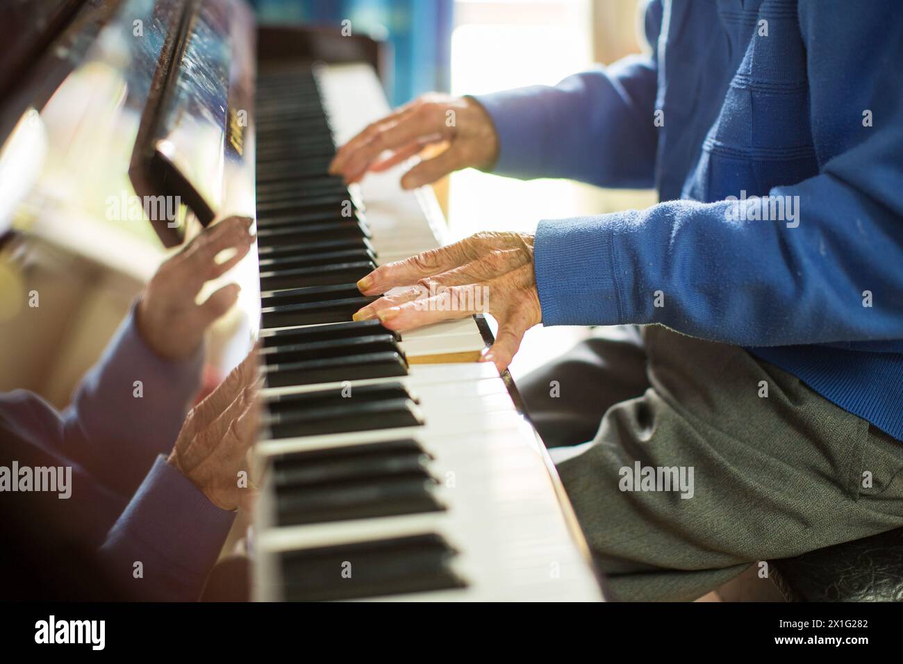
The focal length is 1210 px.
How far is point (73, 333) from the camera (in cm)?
91.8
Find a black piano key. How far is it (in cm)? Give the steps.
Pixel: (369, 569)
Edge pixels: (283, 576), (452, 558)
Size in the image = √((452 − 283)² + (576 − 558)²) = 170 px
Actual size ≈ 9.0 cm
Depth = focal length × actual size / size in the image = 1210 × 9.0 / 170 = 64.1 cm
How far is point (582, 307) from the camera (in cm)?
80.4
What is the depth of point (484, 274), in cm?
80.8
